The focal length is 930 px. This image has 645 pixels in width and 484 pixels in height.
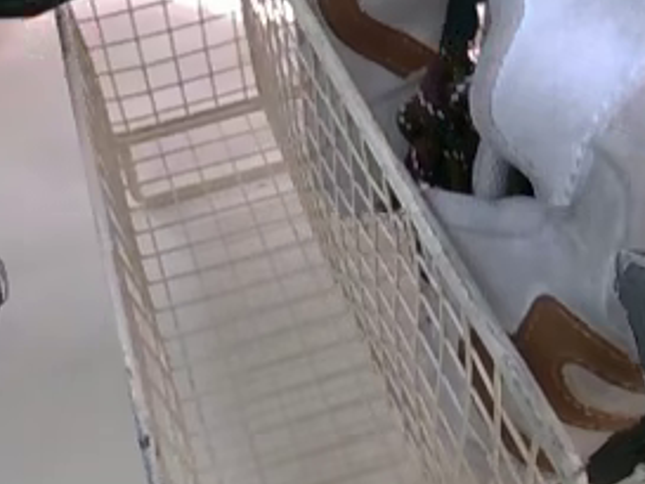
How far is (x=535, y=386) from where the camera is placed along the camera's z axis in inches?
6.09

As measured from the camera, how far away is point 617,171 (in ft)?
0.424

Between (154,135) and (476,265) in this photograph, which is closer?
(476,265)

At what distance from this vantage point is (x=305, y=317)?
347mm

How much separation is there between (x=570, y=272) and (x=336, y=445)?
0.590 feet

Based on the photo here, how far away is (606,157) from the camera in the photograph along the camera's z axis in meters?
0.129

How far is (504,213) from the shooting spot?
0.523 ft

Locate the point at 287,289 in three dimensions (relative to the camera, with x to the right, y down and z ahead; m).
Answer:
(-0.015, 0.018, 0.357)

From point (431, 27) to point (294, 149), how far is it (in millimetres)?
147

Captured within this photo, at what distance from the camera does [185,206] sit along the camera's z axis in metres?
0.393

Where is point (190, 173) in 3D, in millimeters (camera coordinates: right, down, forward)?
(-58, -29, 390)

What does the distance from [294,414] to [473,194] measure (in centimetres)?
16.7

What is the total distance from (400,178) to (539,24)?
0.057 metres

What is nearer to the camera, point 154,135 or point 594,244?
point 594,244

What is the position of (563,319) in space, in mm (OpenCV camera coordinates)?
(38, 12, 150)

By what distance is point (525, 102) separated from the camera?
0.134 m

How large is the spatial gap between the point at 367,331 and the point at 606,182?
0.672 ft

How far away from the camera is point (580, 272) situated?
0.144 m

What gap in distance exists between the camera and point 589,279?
143mm

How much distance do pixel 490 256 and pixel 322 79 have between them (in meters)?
0.083
